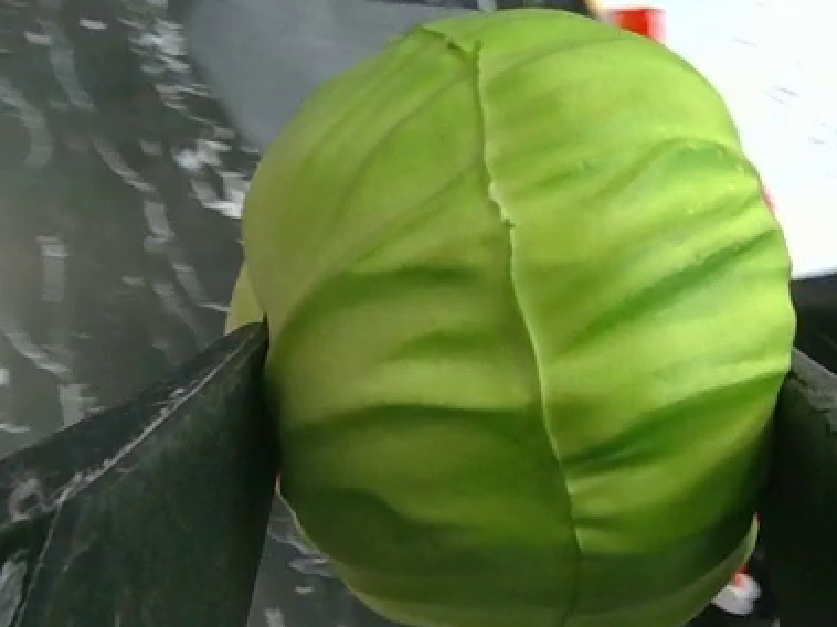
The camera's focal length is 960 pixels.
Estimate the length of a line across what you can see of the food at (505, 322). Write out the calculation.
Real span ≈ 7.0 cm
Edge pixels: (248, 270), (781, 379)
Span in the image = √((781 − 248)² + (379 − 270)²) = 544 px
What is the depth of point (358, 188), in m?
0.118
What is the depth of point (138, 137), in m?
0.432
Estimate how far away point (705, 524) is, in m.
0.114
